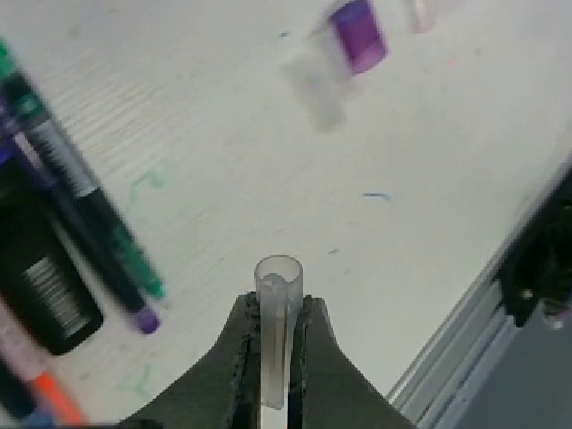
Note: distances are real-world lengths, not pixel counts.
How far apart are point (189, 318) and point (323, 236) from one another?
0.09 metres

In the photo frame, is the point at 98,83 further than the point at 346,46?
No

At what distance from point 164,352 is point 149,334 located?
1.5 centimetres

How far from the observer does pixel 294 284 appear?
0.425 ft

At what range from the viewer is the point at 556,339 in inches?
22.80

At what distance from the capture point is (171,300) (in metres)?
0.26

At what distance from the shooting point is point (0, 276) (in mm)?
196

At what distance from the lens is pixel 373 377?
14.85 inches

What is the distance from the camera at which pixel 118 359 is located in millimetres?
245

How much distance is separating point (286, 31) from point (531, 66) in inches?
10.46

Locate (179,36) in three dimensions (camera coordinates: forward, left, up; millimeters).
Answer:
(236, 43, 72)

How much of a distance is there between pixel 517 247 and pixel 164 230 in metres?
0.34

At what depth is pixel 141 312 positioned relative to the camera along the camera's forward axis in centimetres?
24.2

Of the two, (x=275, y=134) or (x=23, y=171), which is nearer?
(x=23, y=171)

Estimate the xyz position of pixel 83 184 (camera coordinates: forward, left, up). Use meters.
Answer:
(0.215, 0.073, 0.011)

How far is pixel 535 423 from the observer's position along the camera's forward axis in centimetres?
58.3

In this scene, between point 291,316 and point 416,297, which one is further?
point 416,297
